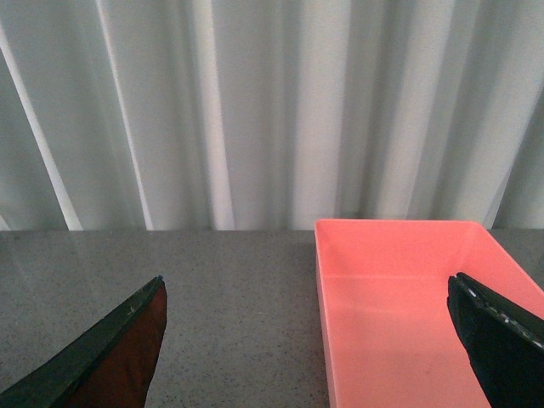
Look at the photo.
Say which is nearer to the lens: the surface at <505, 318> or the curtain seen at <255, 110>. the surface at <505, 318>
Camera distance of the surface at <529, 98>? around 52.0cm
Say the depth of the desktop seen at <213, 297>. around 51.4cm
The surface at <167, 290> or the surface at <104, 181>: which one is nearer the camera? the surface at <167, 290>
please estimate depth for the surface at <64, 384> around 6.1cm
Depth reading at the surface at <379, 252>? around 52.9cm
